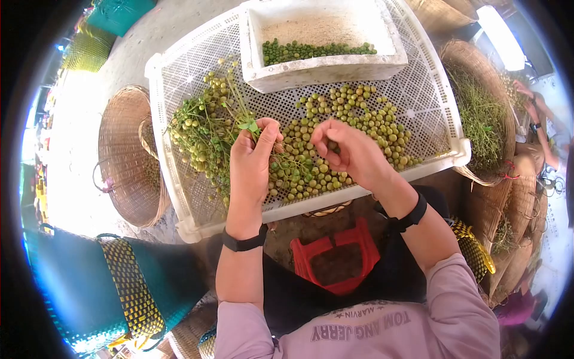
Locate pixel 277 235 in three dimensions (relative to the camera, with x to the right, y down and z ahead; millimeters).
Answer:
(-126, 255, 929)

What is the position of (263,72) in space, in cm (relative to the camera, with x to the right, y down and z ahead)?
(-6.9, -20.7, 28.1)

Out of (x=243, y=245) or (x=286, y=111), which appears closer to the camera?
(x=243, y=245)

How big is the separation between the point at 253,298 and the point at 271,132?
0.986ft

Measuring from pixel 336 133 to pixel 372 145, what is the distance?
51 mm

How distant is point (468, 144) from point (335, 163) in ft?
1.239

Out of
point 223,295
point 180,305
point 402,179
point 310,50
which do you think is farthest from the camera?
point 180,305

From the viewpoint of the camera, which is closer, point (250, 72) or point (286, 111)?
point (250, 72)

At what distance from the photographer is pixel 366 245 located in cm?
71.2

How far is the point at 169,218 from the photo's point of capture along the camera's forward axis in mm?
1026

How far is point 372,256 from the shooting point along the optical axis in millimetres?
640

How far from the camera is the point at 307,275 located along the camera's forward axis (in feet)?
2.190

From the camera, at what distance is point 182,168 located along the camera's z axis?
436 millimetres

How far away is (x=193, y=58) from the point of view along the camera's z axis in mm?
375

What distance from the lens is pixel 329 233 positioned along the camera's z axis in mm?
901

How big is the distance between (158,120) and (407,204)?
2.066 ft

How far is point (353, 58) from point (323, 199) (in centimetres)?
28.8

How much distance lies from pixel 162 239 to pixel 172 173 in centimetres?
102.4

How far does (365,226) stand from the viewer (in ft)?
2.812

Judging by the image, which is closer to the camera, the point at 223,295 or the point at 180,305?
the point at 223,295

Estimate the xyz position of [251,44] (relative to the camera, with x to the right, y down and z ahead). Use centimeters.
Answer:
(-9.9, -28.0, 27.2)

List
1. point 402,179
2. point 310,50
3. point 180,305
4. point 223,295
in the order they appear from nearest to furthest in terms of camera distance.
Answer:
point 402,179 → point 223,295 → point 310,50 → point 180,305

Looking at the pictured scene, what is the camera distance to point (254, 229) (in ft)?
0.866
